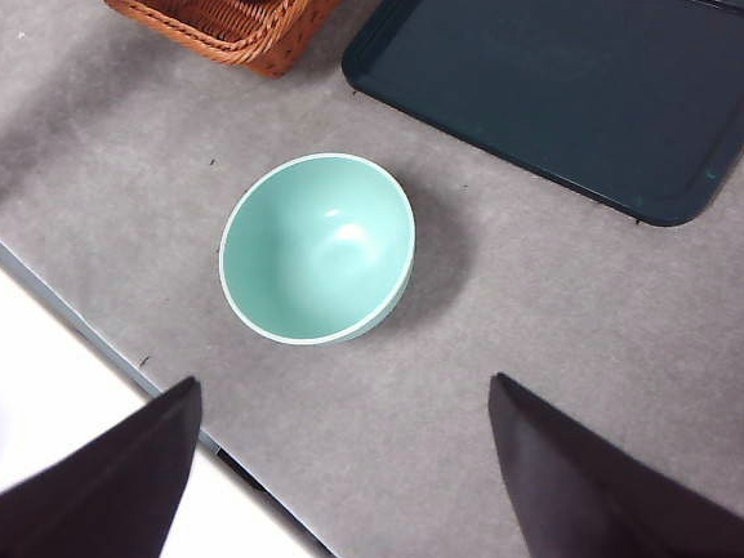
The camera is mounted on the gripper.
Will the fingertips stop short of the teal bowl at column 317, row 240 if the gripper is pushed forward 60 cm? No
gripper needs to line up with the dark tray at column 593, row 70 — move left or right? Right
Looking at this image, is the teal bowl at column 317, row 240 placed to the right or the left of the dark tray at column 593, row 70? Left
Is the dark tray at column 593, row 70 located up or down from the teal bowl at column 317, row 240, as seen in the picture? Up
